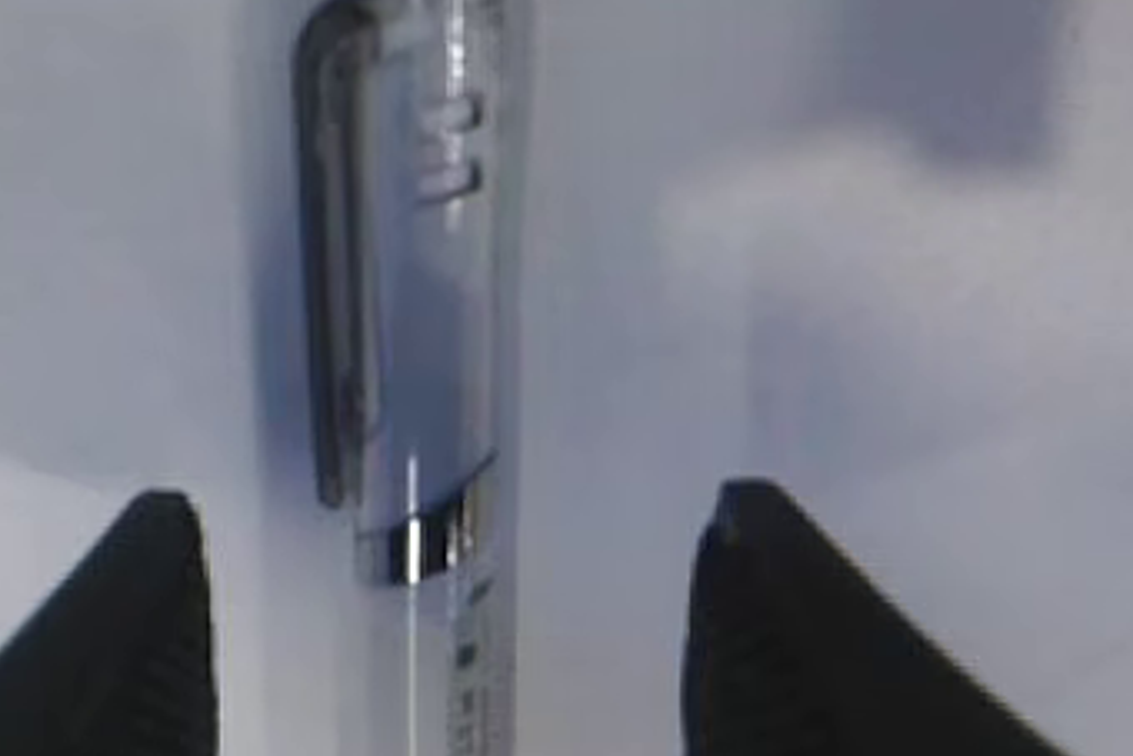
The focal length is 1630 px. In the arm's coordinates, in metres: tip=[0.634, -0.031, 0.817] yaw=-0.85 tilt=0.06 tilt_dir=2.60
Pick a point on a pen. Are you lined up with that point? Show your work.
Pen: at (398, 74)
Where the gripper would land: (441, 471)
Offset right in the picture ≈ -0.004 m
Offset up in the picture ≈ 0.032 m
Picture right, in the arm's axes = (cos(yaw), sin(yaw)) = (cos(-0.85), sin(-0.85)) = (0.660, -0.751)
Picture up, in the arm's axes = (-sin(yaw), cos(yaw)) = (0.751, 0.660)
Move = offset right × picture right + offset up × picture up = -0.004 × (0.660, -0.751) + 0.032 × (0.751, 0.660) = (0.021, 0.024) m
Target = tip + move = (0.634, -0.031) + (0.021, 0.024) = (0.655, -0.007) m
Distance to move = √(0.021² + 0.024²) = 0.032 m
Lined up (within 0.02 m)? 0.032 ≥ 0.02, so no
